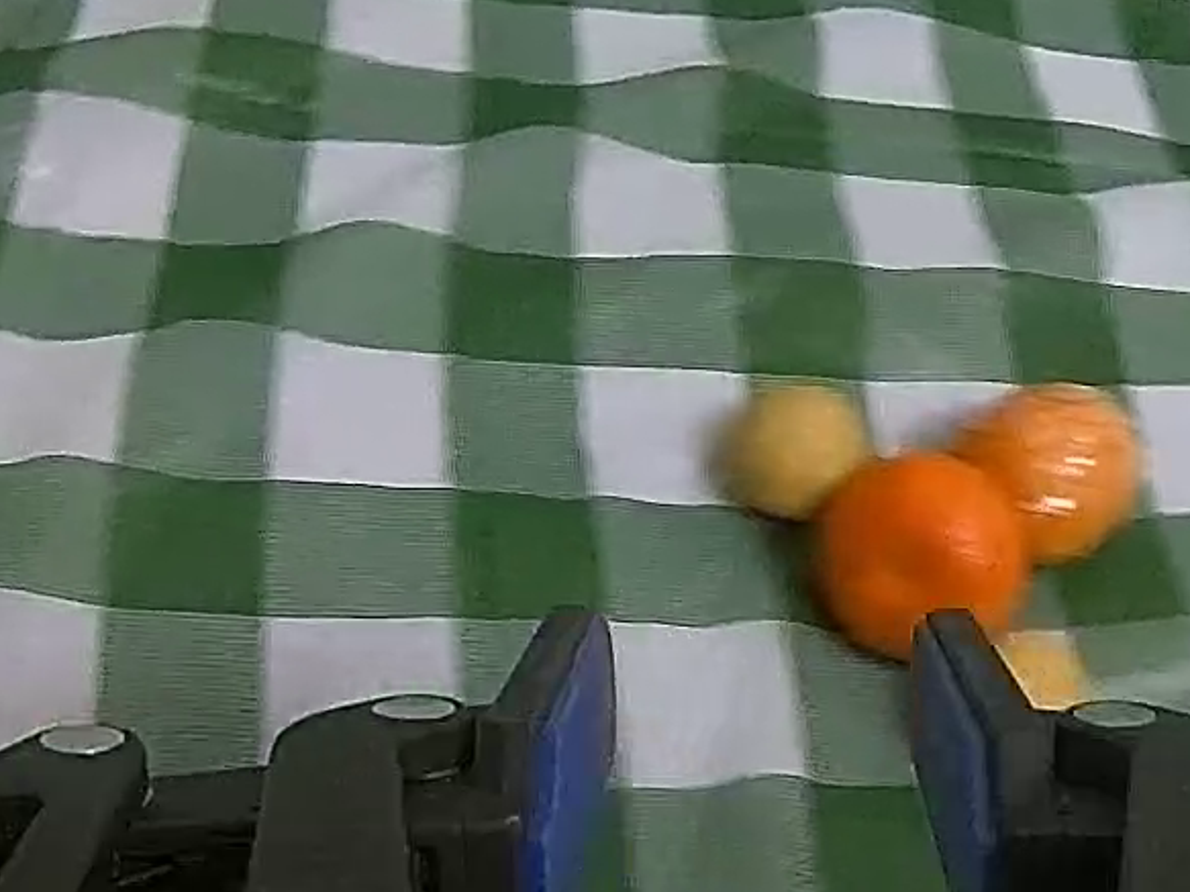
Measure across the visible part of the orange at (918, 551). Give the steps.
Physical size: about 3.9 cm
Edge pixels: (815, 581), (1019, 522)
Apparent size = sqrt((1019 - 815)^2 + (581 - 522)^2) = 212 px
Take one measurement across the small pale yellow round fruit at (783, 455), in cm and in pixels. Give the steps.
Physical size: about 2.9 cm
Edge pixels: (737, 501), (846, 396)
Apparent size = sqrt((846 - 737)^2 + (501 - 396)^2) = 151 px
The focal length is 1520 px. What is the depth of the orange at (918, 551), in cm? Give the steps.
Depth = focal length * physical size / apparent size = 1520 * 3.9 / 212 = 28.0 cm
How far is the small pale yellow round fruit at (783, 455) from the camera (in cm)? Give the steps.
Depth = focal length * physical size / apparent size = 1520 * 2.9 / 151 = 29.2 cm
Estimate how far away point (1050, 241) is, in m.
0.36
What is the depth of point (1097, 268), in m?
0.35
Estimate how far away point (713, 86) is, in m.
0.36
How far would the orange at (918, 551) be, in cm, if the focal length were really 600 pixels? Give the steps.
Depth = focal length * physical size / apparent size = 600 * 3.9 / 212 = 11.0 cm
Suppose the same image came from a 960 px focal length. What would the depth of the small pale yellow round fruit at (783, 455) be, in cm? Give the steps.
Depth = focal length * physical size / apparent size = 960 * 2.9 / 151 = 18.4 cm
